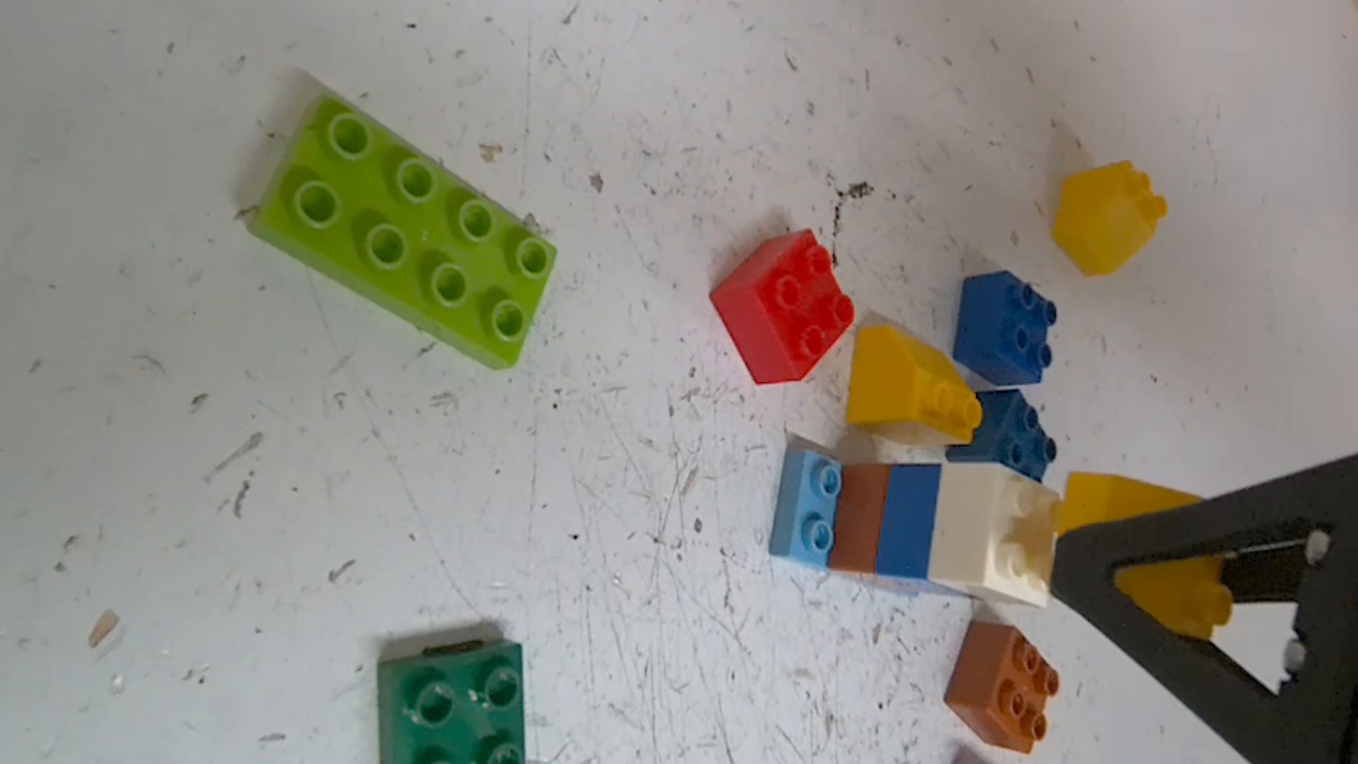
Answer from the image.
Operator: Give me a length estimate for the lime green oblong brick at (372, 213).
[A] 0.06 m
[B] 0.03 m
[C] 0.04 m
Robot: A
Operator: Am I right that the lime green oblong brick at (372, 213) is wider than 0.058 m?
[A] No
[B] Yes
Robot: A
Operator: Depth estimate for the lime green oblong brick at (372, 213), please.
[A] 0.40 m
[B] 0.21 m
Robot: B
